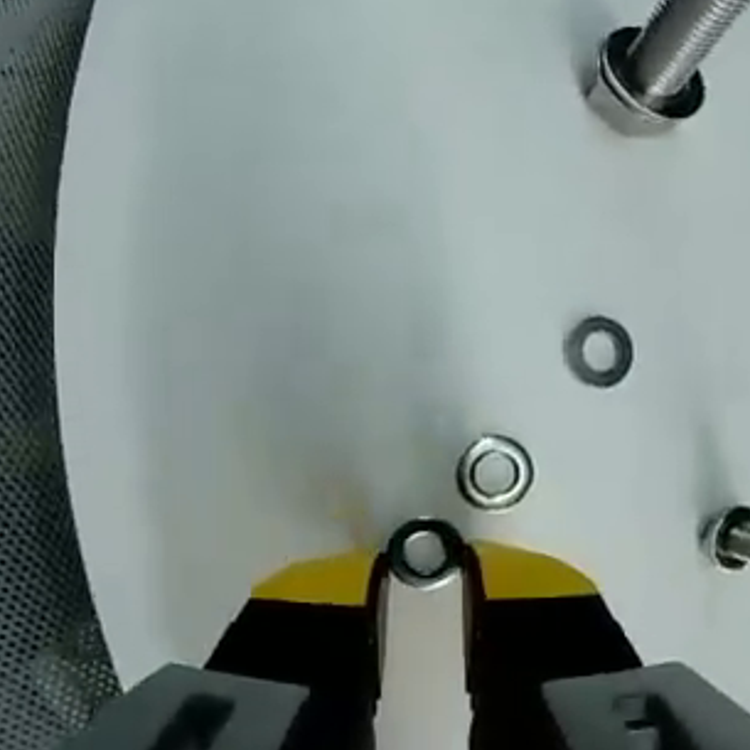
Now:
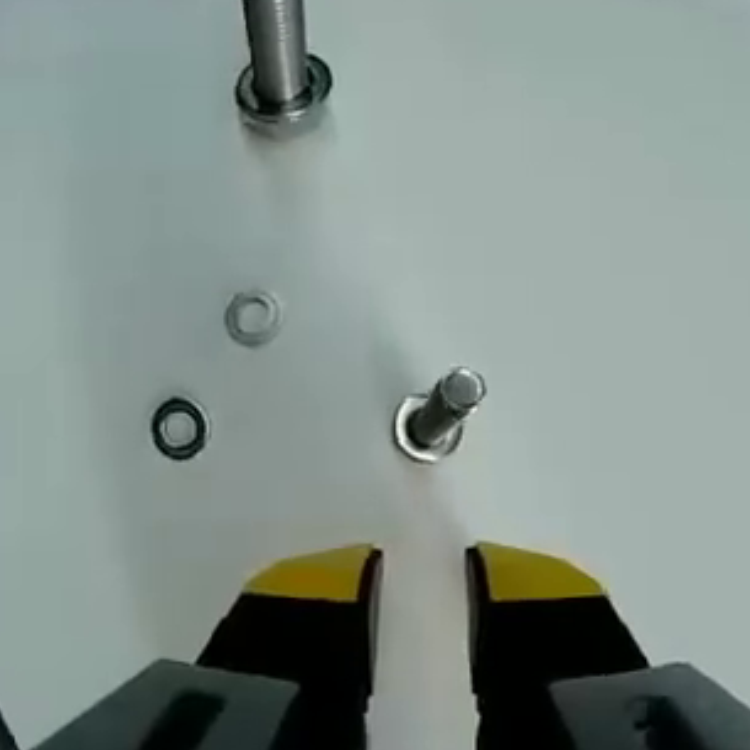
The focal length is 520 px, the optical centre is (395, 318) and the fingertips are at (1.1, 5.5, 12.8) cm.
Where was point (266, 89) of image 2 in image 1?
[641, 75]
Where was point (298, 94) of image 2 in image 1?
[672, 94]
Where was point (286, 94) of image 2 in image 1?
[655, 88]
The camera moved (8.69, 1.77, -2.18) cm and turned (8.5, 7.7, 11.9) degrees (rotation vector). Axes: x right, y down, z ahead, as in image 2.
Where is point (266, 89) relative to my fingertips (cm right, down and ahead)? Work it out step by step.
Same point in image 1: (641, 75)
Lens distortion: too large to triangulate
Estimated depth ≈ 17.0 cm
Right of the camera ≈ -4.6 cm
Down from the camera ≈ -8.2 cm
From the fingertips = (right, down, depth) - fingertips = (-4.6, -8.2, 17.0) - (1.1, 5.5, 12.8) = (-5.7, -13.7, 4.2) cm
Between the fingers? no
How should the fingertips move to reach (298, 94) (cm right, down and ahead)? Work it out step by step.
Same point in image 1: (672, 94)
Lens distortion: too large to triangulate
Estimated depth ≈ 17.5 cm
Right of the camera ≈ -3.5 cm
Down from the camera ≈ -8.2 cm
From the fingertips = (right, down, depth) - fingertips = (-3.5, -8.2, 17.5) - (1.1, 5.5, 12.8) = (-4.6, -13.7, 4.7) cm
Between the fingers? no
